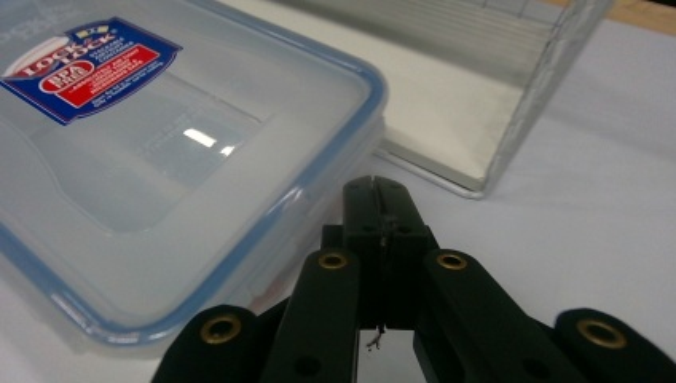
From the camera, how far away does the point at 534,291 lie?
0.15 m

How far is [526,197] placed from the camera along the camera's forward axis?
17.9 cm

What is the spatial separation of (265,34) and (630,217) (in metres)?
0.23

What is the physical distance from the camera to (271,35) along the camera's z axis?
9.00 inches

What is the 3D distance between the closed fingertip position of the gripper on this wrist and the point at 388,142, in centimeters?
8.2

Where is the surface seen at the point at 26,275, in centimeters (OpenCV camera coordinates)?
(-12.8, 3.5, 14.1)

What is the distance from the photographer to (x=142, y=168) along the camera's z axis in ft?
0.62

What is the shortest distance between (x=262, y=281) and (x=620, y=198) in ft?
0.61

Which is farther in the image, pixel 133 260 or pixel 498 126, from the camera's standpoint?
pixel 498 126

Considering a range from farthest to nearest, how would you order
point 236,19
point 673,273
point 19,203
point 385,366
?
1. point 236,19
2. point 19,203
3. point 673,273
4. point 385,366

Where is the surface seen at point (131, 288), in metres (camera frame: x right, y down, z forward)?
(-0.087, 0.041, 0.146)

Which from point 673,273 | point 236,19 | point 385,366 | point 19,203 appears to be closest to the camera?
point 385,366

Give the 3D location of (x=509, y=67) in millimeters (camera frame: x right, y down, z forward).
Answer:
(110, -79, 220)

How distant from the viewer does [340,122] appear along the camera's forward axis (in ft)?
0.64

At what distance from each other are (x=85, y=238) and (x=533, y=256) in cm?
21.3

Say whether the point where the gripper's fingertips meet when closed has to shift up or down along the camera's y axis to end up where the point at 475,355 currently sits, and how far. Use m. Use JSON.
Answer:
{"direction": "down", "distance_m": 0.018}

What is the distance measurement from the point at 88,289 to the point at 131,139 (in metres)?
0.09

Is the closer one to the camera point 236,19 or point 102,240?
point 102,240

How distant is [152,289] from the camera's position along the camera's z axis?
14.5 cm

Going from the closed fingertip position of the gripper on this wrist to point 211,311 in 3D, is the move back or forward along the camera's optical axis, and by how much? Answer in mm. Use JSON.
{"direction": "back", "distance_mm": 51}

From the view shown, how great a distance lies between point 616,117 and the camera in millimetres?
212

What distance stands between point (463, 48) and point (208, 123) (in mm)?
172

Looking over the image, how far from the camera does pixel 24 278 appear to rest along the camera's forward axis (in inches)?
5.54

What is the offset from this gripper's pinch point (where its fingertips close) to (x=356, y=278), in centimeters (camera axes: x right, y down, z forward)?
(-0.5, 1.0, -4.5)

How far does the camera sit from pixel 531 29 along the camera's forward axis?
0.25m

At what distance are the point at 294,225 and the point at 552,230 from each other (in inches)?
4.94

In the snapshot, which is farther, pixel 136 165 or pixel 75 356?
pixel 136 165
